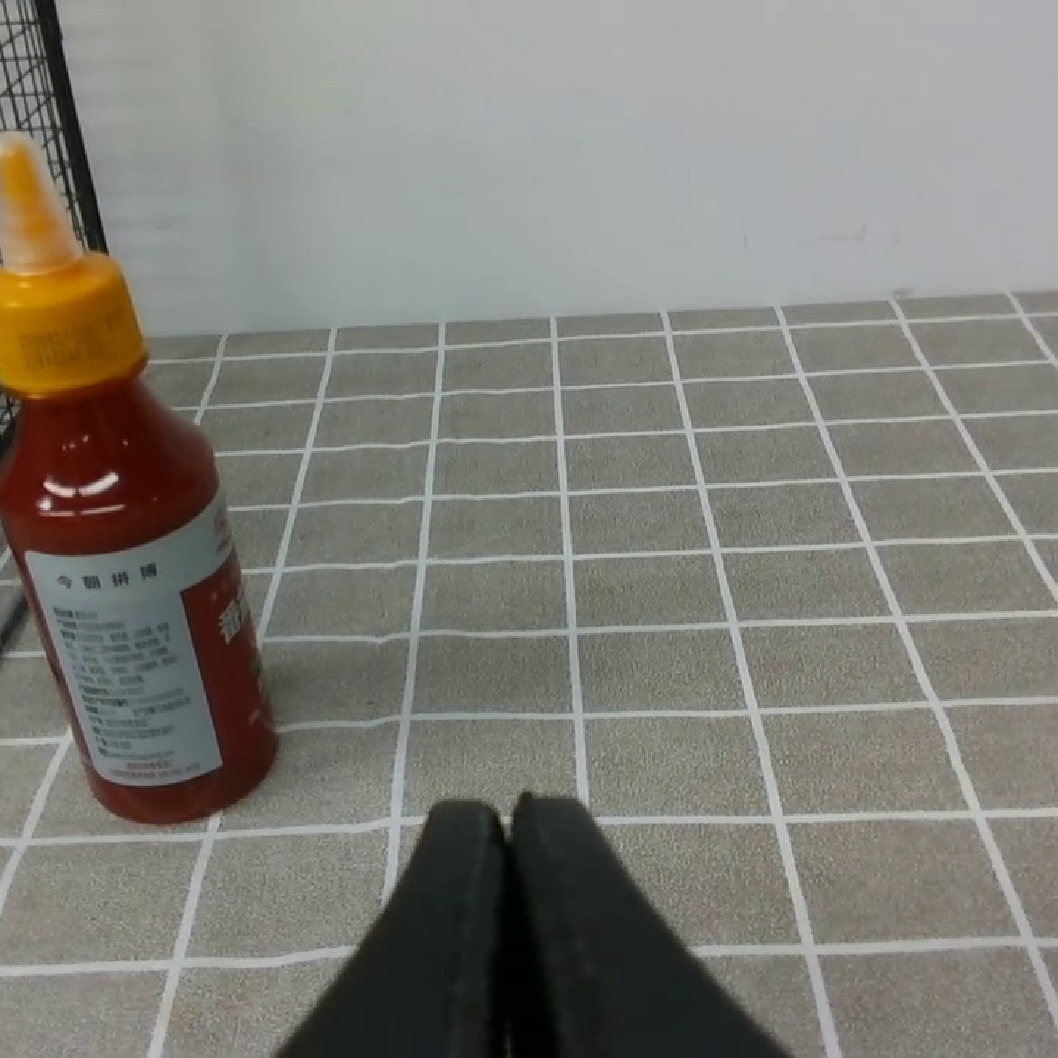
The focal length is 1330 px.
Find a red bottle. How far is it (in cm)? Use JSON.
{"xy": [119, 516], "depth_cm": 30.5}
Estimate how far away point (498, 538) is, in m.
0.456
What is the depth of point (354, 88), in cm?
53.9
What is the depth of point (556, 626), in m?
0.413
